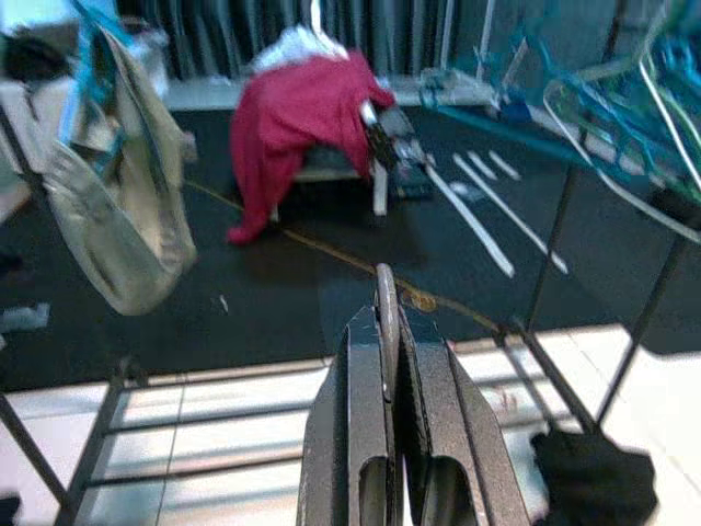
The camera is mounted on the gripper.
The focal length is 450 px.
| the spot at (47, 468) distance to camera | 70.9 centimetres |
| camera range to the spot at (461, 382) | 7.9 centimetres |
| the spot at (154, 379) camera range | 113.2 centimetres |
